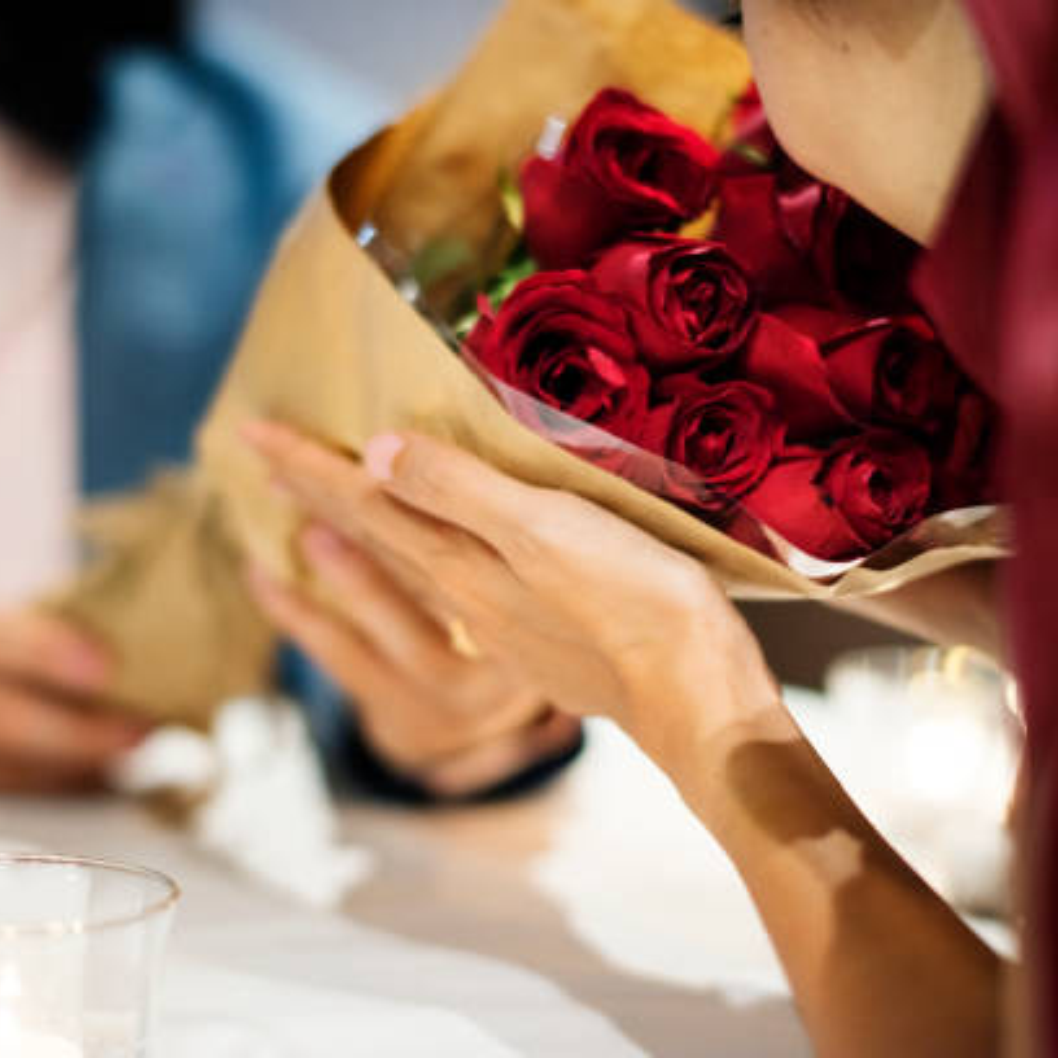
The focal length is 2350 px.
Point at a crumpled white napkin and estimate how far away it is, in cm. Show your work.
Location: (255, 797)
Opposite edges: (162, 729), (359, 882)
Apparent span = sqrt((359 - 162)**2 + (882 - 729)**2) = 249 px
Physical span ~ 9.9 cm
Depth = focal length * physical span / apparent span = 2350 * 9.9 / 249 = 93.4 cm
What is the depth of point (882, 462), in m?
0.63
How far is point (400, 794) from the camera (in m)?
0.95
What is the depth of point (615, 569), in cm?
62.3
